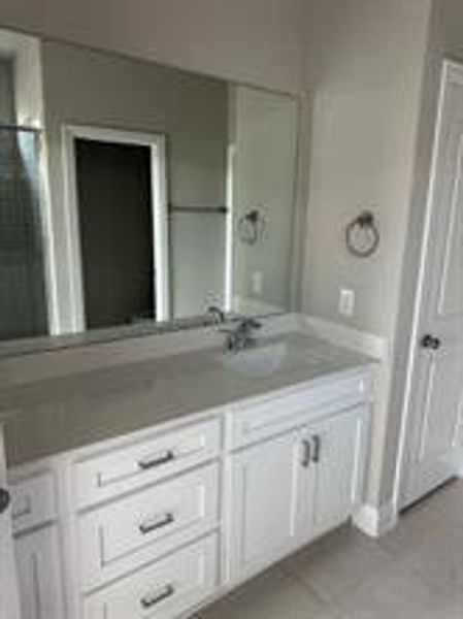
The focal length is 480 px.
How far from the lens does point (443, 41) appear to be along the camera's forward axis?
1845 millimetres

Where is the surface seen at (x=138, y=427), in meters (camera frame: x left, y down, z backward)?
(0.27, 0.34, -1.38)

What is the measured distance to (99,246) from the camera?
182 centimetres

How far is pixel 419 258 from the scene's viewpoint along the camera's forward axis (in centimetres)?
204

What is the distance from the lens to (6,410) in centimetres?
148

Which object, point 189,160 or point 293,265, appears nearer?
point 189,160

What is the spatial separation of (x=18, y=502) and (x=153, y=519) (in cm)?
43

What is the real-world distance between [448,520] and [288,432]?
119cm

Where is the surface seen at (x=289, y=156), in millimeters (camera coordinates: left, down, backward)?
(-285, -756, -2355)

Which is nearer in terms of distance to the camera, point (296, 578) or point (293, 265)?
point (296, 578)

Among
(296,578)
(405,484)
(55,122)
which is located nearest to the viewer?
(55,122)

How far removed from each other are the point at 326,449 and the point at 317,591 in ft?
1.84

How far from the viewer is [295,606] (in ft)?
6.04

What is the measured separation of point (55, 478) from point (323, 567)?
1341 millimetres

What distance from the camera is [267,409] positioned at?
1701mm

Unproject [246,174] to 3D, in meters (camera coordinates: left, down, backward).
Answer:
(-0.07, -0.64, -2.26)

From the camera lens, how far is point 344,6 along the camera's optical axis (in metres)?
2.05

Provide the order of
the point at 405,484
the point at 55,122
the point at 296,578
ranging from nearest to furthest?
the point at 55,122 < the point at 296,578 < the point at 405,484

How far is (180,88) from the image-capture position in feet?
6.27

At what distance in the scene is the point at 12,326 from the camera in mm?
1652

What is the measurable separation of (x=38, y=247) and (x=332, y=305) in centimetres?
134

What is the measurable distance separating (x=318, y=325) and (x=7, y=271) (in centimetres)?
143

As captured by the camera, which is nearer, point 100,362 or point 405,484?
point 100,362
